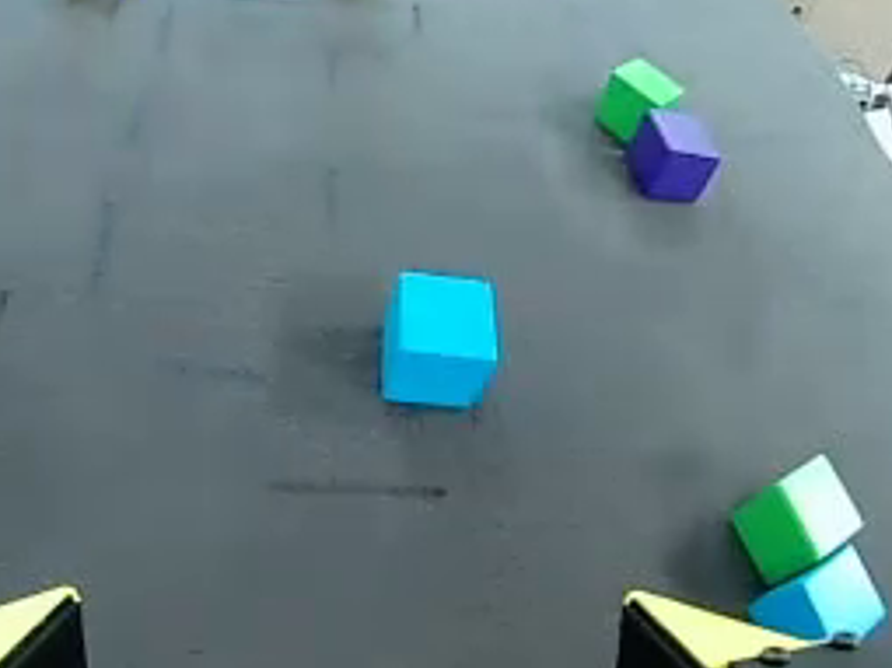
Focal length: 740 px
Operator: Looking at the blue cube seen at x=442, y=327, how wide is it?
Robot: Close to 3.4 cm.
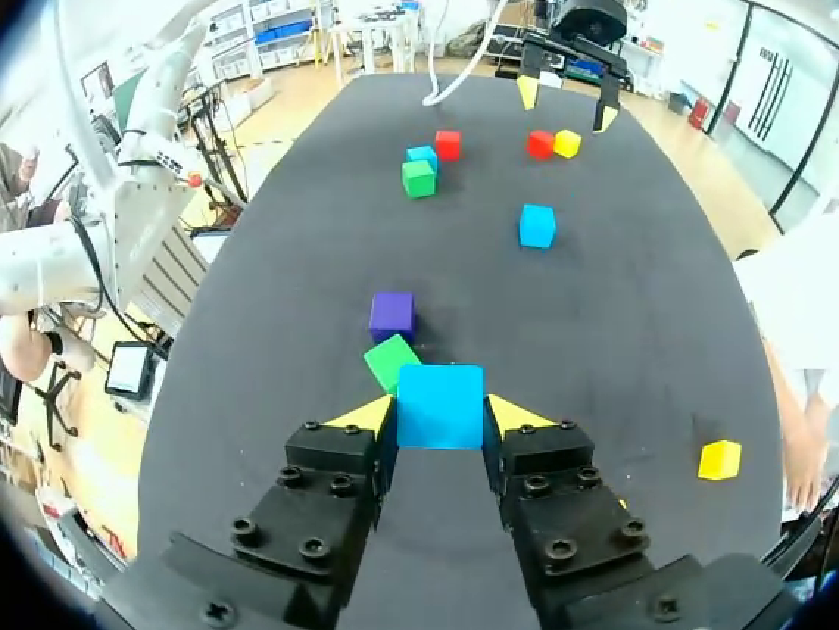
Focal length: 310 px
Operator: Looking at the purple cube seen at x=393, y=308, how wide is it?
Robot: Close to 3.1 cm.
